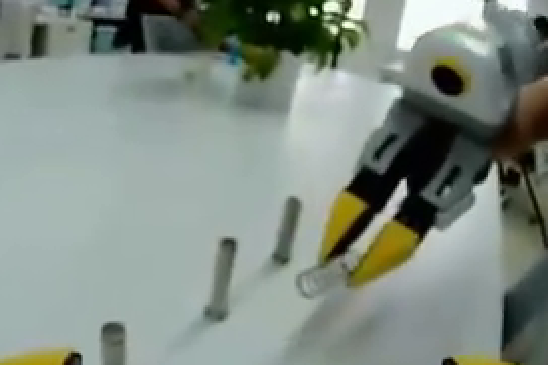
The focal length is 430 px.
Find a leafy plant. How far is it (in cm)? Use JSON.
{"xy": [270, 13], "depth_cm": 85.2}
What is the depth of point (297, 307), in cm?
30.1
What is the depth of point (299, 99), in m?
1.075
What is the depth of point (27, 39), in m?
2.406
